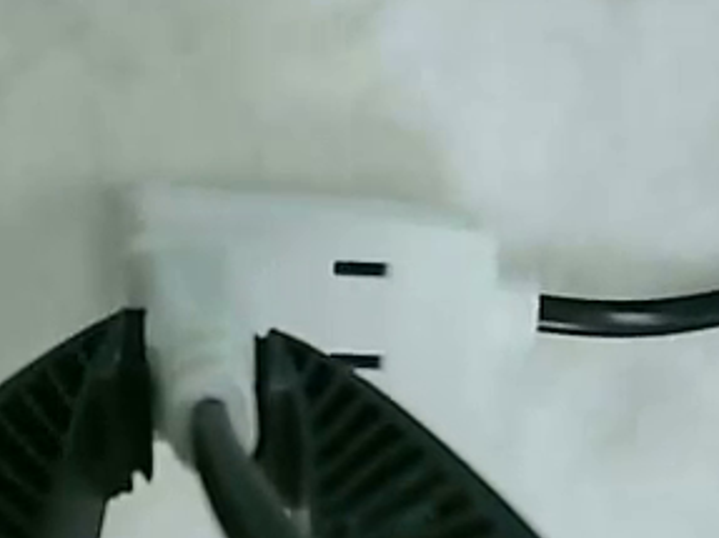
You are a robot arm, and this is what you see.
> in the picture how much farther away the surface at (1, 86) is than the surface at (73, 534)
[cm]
4.9
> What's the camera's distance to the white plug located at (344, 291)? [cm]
15.9
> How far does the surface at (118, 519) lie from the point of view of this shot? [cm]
16.2
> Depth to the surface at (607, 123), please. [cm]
16.6
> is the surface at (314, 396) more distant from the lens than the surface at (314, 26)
no
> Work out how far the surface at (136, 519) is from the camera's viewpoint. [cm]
16.2
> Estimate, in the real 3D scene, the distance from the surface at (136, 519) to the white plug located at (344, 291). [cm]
4.5
